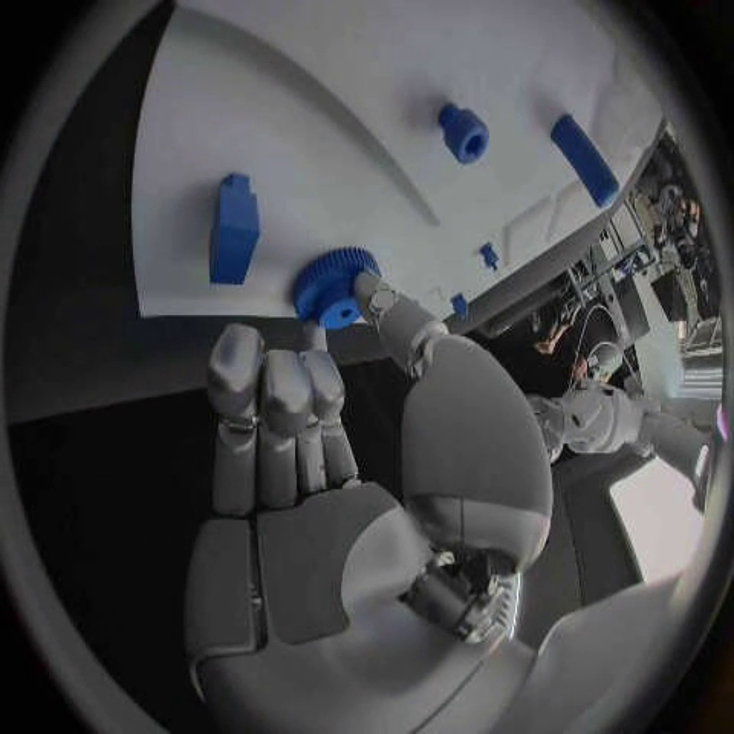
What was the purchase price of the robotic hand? The photo cannot show its price.
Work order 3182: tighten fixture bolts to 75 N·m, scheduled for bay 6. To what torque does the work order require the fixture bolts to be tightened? 75 N·m
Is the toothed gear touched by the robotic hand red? No, it is blue.
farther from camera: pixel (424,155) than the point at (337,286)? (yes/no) No.
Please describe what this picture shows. A grey robotic hand reaches up to a blue toothed gear at the edge of a white surface on which several other blue parts lie, with a cluttered room visible in the background.
